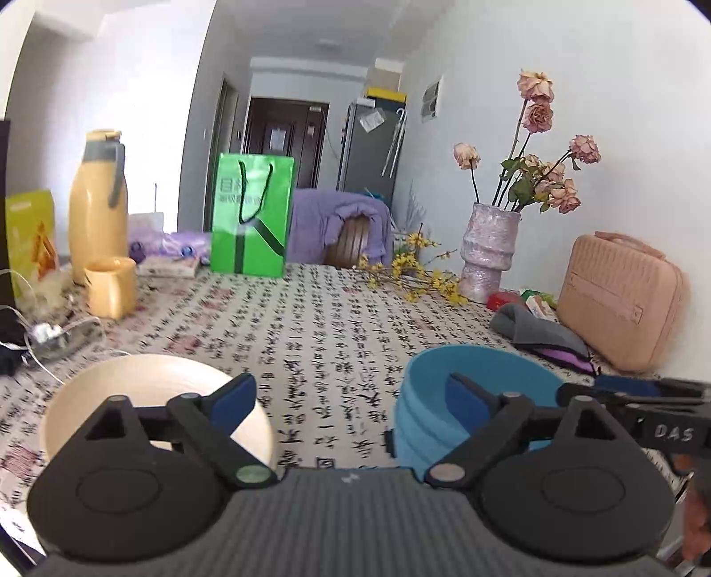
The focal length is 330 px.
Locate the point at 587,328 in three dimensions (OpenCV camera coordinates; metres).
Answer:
(0.508, 0.070, 0.584)

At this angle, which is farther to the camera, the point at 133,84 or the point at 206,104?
the point at 206,104

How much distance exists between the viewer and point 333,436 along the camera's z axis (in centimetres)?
29.7

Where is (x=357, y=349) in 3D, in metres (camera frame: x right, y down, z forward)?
(0.007, 0.077, 0.474)

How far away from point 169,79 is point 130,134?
59.2 centimetres

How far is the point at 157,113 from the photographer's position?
7.183 feet

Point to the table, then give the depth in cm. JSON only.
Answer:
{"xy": [311, 320], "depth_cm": 54.1}

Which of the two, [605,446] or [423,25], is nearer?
[605,446]

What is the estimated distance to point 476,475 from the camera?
0.192 ft

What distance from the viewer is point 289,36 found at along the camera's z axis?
291.9 centimetres

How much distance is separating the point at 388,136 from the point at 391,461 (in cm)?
319.1

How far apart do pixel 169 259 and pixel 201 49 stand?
8.616 feet

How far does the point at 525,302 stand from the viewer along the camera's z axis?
2.255ft

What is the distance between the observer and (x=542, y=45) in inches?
34.07

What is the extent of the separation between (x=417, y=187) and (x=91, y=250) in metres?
2.339

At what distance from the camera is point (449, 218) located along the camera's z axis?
1.842m

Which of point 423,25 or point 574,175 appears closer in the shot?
point 574,175

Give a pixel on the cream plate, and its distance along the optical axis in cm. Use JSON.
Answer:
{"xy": [133, 382], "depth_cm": 26.3}

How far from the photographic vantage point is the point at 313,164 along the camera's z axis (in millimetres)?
4607
